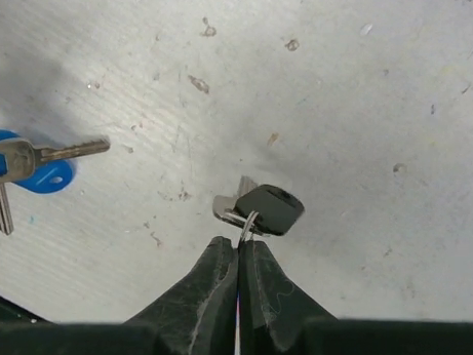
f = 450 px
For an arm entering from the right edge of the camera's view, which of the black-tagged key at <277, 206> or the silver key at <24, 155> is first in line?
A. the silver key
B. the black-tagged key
B.
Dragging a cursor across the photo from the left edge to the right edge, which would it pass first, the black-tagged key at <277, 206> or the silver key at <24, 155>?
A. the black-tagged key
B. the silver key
B.
